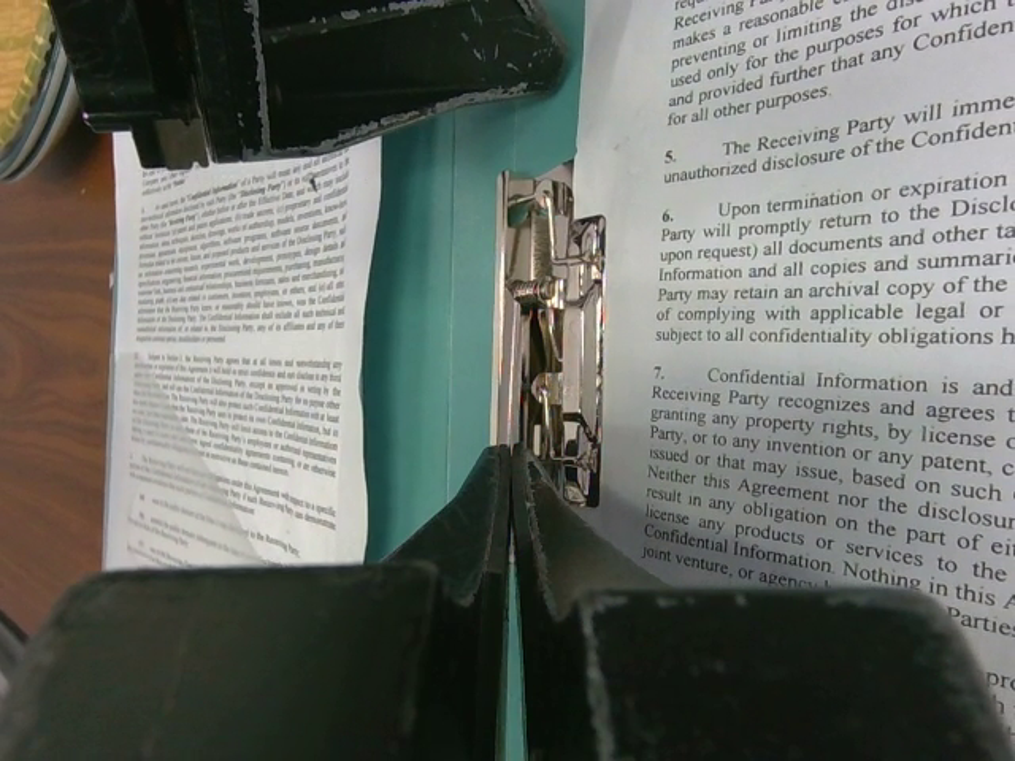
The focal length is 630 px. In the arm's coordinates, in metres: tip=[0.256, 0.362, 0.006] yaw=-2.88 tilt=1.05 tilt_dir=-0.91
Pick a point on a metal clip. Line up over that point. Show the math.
Metal clip: at (547, 408)
Spot straight below the gripper: (518, 465)
Error right in the picture ≈ 0.010 m
Error up in the picture ≈ 0.014 m
Picture right, in the arm's axes = (cos(yaw), sin(yaw)) = (cos(-2.88), sin(-2.88)) = (-0.966, -0.259)
Picture up, in the arm's axes = (-sin(yaw), cos(yaw)) = (0.259, -0.966)
Move = error right × picture right + error up × picture up = 0.010 × (-0.966, -0.259) + 0.014 × (0.259, -0.966) = (-0.006, -0.016) m
Goal = tip + move = (0.256, 0.362) + (-0.006, -0.016) = (0.250, 0.346) m
Distance to move = √((-0.006)² + (-0.016)²) = 0.017 m
Lined up before the move (within 0.02 m)? 0.017 < 0.02, so yes
